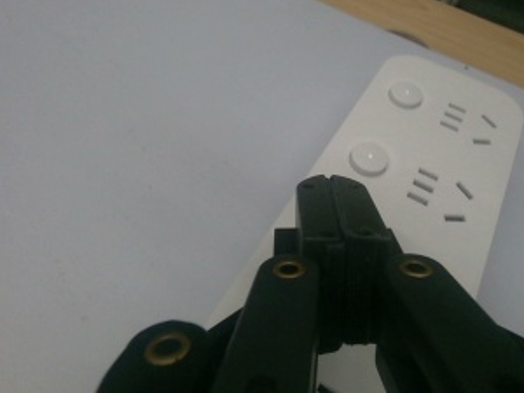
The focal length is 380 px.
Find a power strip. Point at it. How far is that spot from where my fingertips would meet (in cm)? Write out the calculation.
Where the fingertips would meet: at (315, 205), depth ~ 11.2 cm
Power strip: at (423, 144), depth ~ 14.6 cm
Ahead = object depth - fingertip depth = 14.6 - 11.2 = 3.4 cm
Right of the fingertips ~ 4.4 cm
Down from the fingertips ~ -2.1 cm
Total distance = sqrt(ahead**2 + right**2 + down**2) = sqrt(3.4**2 + 4.4**2 + (-2.1)**2) = 5.9 cm
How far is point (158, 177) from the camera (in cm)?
16.5
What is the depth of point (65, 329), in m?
0.128
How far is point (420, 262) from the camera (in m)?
0.071
